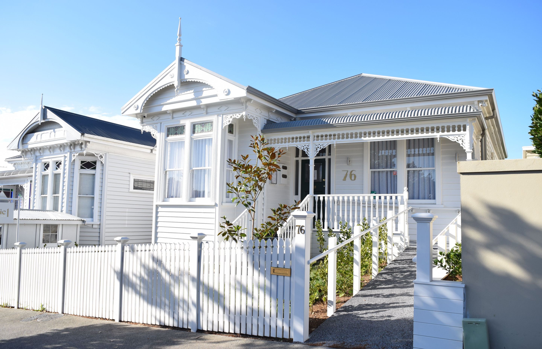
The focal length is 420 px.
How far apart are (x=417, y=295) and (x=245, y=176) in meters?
7.60

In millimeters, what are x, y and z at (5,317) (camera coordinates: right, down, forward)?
(-4981, 2679, 7898)

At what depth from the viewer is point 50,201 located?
16.1m

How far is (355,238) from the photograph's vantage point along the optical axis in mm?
6656

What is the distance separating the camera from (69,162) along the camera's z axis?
1554 cm

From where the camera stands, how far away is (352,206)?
12.1 metres

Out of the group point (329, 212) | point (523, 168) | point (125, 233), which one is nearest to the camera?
point (523, 168)

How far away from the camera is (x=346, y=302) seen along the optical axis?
6320 millimetres

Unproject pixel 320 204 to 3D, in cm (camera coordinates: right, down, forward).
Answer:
(151, 93, 1288)

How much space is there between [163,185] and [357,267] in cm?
748

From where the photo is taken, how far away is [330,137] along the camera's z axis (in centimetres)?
1181

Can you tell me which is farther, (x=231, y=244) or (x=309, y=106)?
(x=309, y=106)

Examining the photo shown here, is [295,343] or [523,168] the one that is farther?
[295,343]

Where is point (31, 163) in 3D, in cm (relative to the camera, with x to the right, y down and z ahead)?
(-1072, -49, 1888)

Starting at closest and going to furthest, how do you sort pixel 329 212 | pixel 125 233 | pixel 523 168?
1. pixel 523 168
2. pixel 329 212
3. pixel 125 233

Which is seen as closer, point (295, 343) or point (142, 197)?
point (295, 343)

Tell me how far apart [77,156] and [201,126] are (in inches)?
243

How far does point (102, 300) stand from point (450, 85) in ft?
35.8

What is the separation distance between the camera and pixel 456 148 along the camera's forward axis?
1116 cm

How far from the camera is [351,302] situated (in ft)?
20.5

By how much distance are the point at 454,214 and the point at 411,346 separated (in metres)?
6.96

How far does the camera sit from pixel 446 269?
17.5ft

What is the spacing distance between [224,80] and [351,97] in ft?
14.6
